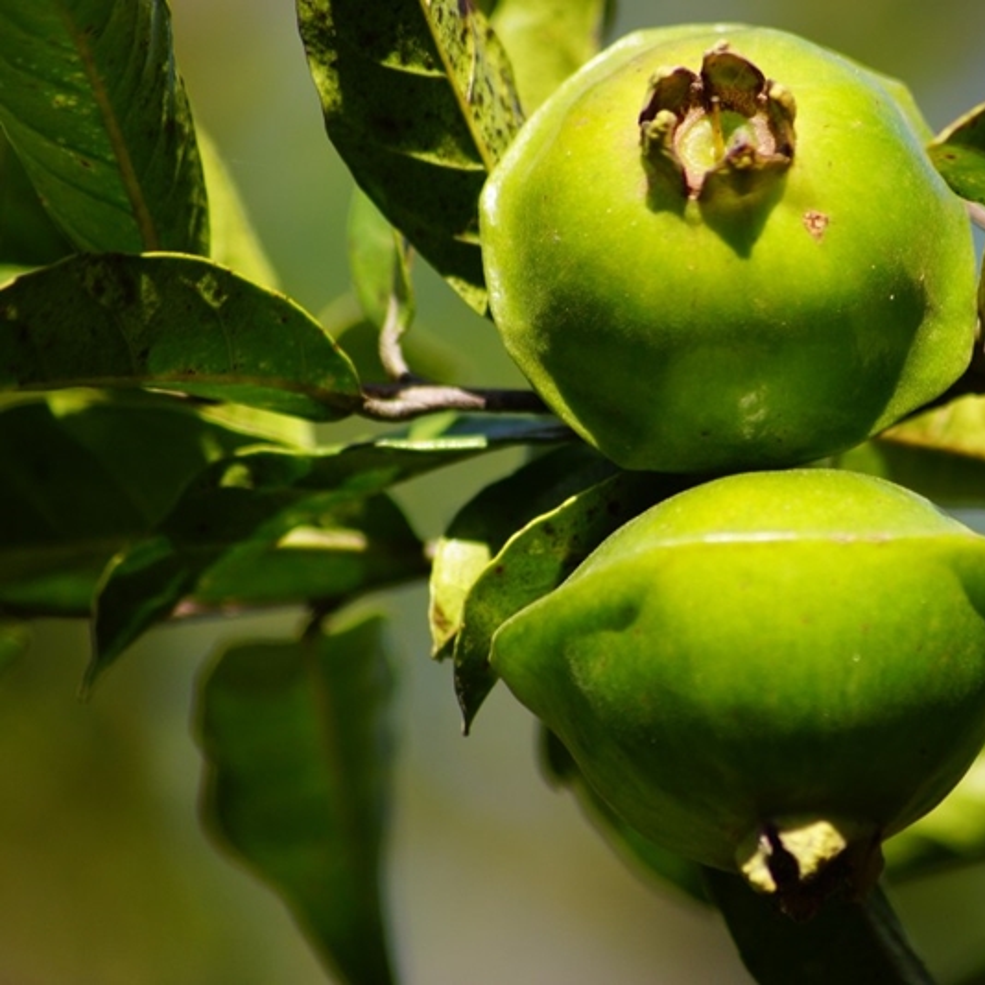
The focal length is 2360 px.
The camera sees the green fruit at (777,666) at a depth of 23 cm.
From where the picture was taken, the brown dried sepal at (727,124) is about 25 cm away.
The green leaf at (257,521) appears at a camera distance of 30 cm.
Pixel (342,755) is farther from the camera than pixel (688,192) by 13 cm.
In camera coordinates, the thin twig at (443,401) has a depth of 29 cm.
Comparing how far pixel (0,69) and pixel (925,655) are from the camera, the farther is pixel (0,69).
